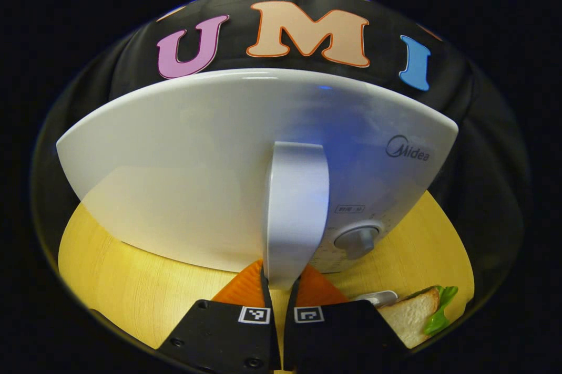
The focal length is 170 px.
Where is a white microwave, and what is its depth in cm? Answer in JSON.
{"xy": [181, 173], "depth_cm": 7.6}
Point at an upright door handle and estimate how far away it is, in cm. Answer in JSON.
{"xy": [296, 199], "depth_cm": 5.4}
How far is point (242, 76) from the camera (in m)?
0.044
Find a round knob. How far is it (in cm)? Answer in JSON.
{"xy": [359, 241], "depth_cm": 10.6}
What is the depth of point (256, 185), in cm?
8.1
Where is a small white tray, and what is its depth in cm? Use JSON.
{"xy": [378, 297], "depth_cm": 15.3}
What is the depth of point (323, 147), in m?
0.064
